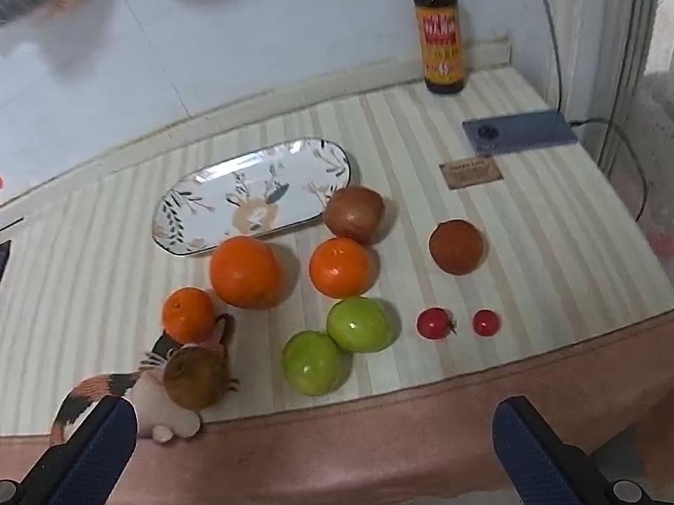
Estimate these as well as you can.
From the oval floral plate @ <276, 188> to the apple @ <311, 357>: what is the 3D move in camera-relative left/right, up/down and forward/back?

Right by 4.9 cm / down by 19.3 cm / back by 18.4 cm.

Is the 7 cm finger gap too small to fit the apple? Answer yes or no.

No.

